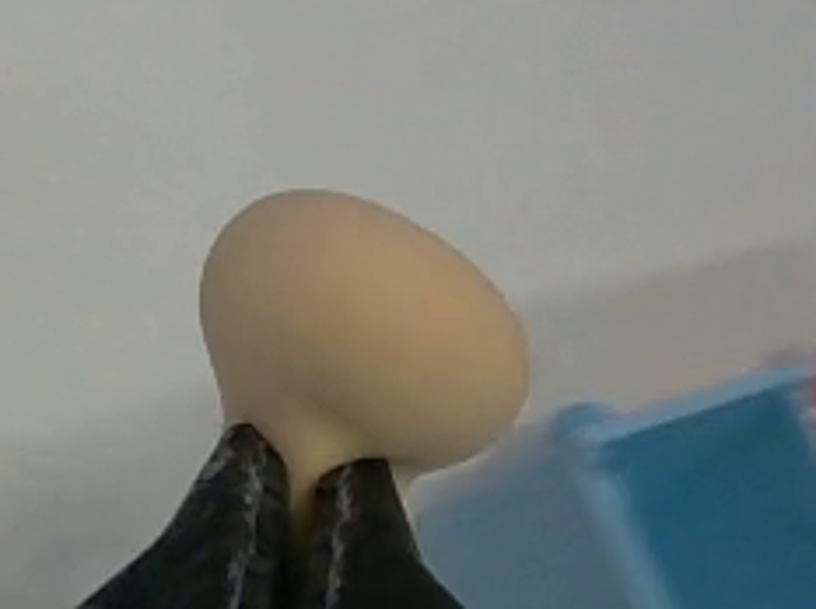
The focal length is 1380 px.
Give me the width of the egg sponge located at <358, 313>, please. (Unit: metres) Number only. 0.030
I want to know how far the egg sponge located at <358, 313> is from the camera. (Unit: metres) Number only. 0.134
